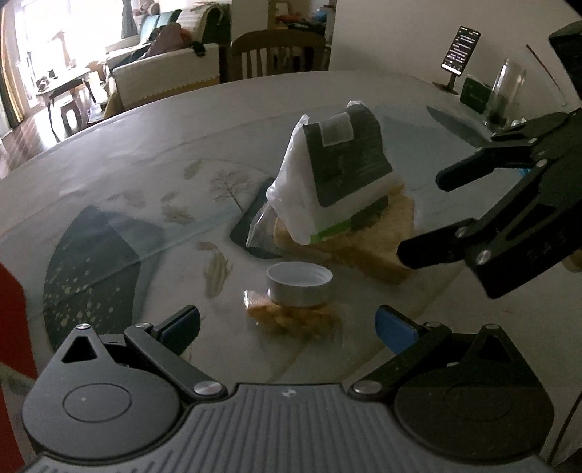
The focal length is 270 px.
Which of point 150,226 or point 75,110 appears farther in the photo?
point 75,110

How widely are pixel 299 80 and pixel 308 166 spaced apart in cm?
41.1

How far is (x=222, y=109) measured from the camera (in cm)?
34.9

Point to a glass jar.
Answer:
[507, 95]

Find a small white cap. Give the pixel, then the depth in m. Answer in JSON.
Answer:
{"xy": [299, 284], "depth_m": 0.151}

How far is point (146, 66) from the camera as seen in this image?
3.892 ft

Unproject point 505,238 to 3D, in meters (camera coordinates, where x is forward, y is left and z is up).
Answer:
(0.080, -0.081, 0.003)

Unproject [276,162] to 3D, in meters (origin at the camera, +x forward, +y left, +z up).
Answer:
(0.270, 0.013, 0.084)

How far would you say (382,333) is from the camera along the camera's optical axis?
12.3 cm

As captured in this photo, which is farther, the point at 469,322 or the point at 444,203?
the point at 444,203

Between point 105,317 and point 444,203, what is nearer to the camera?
point 105,317

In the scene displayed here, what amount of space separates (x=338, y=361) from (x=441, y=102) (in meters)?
0.599

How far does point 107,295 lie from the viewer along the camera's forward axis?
0.543ft

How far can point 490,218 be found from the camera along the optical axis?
9.6cm

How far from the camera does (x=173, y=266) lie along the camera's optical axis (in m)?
0.186

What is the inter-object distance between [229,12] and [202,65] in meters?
0.456

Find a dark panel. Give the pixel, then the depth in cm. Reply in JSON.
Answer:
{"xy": [338, 175], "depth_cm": 15.2}

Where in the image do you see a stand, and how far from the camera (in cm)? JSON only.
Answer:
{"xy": [452, 81], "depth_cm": 56.3}

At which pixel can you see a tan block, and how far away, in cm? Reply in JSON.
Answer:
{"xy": [367, 244], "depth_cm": 17.8}

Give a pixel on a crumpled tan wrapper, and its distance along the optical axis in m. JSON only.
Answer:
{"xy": [295, 318], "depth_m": 0.152}

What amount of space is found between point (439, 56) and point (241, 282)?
90.0 centimetres

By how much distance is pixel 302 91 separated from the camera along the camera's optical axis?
409 millimetres

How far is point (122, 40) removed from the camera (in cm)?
256.3
